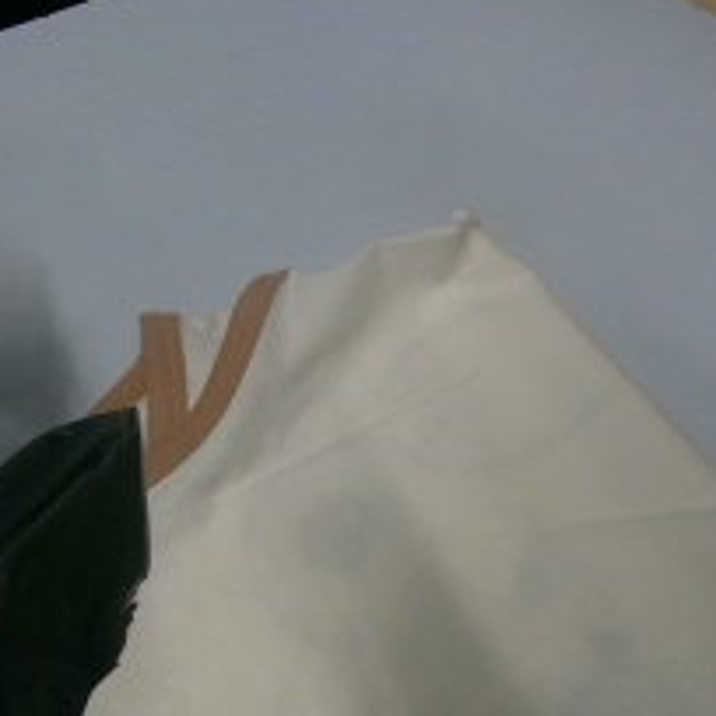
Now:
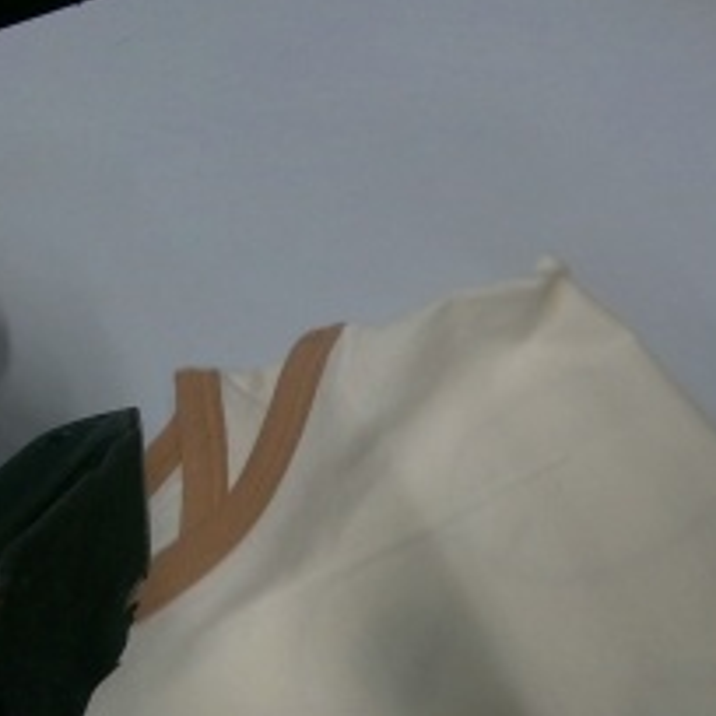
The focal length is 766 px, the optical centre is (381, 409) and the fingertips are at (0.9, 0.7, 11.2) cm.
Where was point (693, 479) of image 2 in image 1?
[578, 383]
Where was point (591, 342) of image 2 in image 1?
[499, 279]
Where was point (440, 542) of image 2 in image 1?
[370, 442]
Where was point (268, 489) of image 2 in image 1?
[222, 405]
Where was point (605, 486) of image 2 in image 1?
[508, 392]
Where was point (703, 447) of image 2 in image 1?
[587, 358]
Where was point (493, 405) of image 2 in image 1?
[416, 333]
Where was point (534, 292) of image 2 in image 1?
[450, 239]
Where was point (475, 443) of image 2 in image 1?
[400, 363]
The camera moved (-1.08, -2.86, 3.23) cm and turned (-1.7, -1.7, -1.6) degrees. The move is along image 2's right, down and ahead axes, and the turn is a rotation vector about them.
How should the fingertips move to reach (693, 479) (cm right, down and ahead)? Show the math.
Same point in image 1: (578, 383)
Lens distortion: small
Without the rotation = (578, 383) rotated by (1.7, 1.7, 1.6) degrees = (604, 366)
Shift in y = 366 - 479 = -113 px
Pixels from centre = 366 - 409 = -43 px
Depth = (focal length * move down - pixels from centre * move ahead) / shift = (766 * (-2.86) - (-43) * 3.23) / (-113) = (-2190.76 - (-138.89)) / (-113) = -2051.87 / (-113) = 18.2 cm
Right of the camera = (x - centre x) * depth / focal length = (693 - 381) * 18.2 / 766 = 7.4 cm
Down from the camera = (y - centre y) * depth / focal length = (479 - 409) * 18.2 / 766 = 1.7 cm
Offset = (right, down, depth) - fingertips = (7.4, 1.7, 18.2) - (0.9, 0.7, 11.2) = (6.5, 1.0, 7.0) cm
Would closing now pinch that exact spot? no
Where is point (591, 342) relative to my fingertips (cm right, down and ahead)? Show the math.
Same point in image 1: (499, 279)
Lens distortion: small
Without the rotation = (499, 279) rotated by (1.7, 1.7, 1.6) degrees = (527, 258)
Shift in y = 258 - 342 = -84 px
Pixels from centre = 258 - 409 = -151 px
Depth = (focal length * move down - pixels from centre * move ahead) / shift = (766 * (-2.86) - (-151) * 3.23) / (-84) = (-2190.76 - (-487.73)) / (-84) = -1703.03 / (-84) = 20.3 cm
Right of the camera = (x - centre x) * depth / focal length = (591 - 381) * 20.3 / 766 = 5.6 cm
Down from the camera = (y - centre y) * depth / focal length = (342 - 409) * 20.3 / 766 = -1.8 cm
Offset = (right, down, depth) - fingertips = (5.6, -1.8, 20.3) - (0.9, 0.7, 11.2) = (4.7, -2.5, 9.1) cm
Would closing now pinch that exact spot? no
